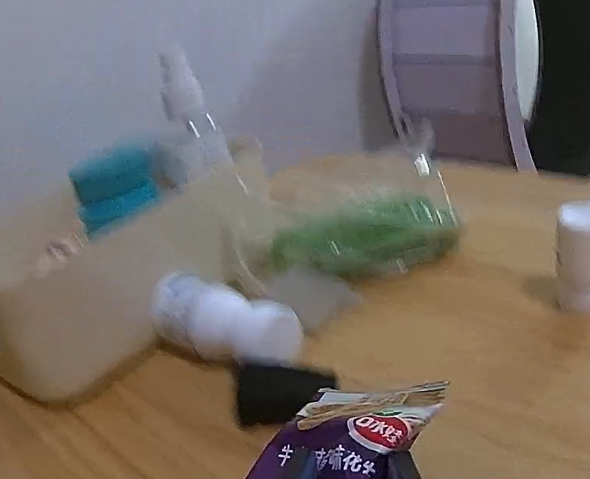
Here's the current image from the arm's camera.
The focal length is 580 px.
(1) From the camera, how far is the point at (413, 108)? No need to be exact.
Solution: 1175 millimetres
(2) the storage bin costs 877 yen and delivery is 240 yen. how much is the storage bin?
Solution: the storage bin is 877 yen.
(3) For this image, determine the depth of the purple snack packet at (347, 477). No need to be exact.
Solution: 129 millimetres
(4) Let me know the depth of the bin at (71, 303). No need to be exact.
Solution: 258 millimetres
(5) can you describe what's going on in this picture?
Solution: it's a slightly blurry view of a wooden table with a beige bin holding a spray bottle and some teal things. around it are a white bottle on its side, a clear bag with something green in it, a small black item and another white container on the right. a purple snack packet is at the bottom of the view, and there's a pale purple chair back behind the table.
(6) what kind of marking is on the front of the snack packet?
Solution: it has white chinese characters and a red oval logo.
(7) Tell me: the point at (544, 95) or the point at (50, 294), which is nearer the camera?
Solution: the point at (50, 294)
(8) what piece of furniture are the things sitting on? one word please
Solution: table
